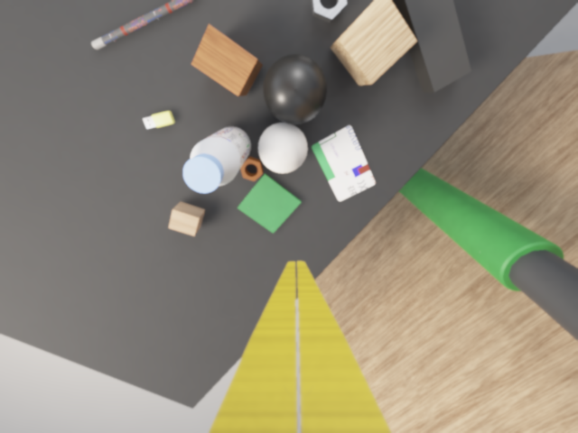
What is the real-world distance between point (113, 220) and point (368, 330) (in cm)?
68.1

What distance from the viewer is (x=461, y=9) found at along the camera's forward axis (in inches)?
11.02

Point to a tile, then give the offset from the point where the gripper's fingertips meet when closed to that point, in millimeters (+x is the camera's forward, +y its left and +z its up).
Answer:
[269, 203], offset (261, 29, 37)

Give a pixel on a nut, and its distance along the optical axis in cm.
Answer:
[250,175], 34.6 cm

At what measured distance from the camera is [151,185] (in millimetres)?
360

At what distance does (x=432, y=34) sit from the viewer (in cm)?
26.6

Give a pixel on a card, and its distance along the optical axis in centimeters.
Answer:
(343, 163), 34.8 centimeters

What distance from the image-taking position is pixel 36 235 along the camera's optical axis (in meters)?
0.392

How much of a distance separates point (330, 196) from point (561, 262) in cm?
31.5

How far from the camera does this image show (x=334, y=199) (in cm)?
37.0

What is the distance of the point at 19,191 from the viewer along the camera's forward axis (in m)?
0.363

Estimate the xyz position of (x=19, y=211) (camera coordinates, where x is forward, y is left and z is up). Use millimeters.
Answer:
(376, 379, 7)

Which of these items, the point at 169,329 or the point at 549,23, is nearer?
the point at 549,23

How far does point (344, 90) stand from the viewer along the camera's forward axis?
312mm

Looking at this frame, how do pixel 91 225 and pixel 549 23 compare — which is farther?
pixel 91 225

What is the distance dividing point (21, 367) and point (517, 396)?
2364 mm

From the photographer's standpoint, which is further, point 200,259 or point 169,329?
point 169,329

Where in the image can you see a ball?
[283, 147]

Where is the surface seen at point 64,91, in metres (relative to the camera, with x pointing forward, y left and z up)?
(0.312, 0.261, 0.146)

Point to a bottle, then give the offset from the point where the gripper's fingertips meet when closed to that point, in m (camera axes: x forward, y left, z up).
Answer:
[217, 160], offset (0.116, 0.062, 0.066)

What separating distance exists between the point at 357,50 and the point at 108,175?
1.100ft

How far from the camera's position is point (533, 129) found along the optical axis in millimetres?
661

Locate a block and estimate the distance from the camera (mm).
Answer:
(227, 62), 250 mm
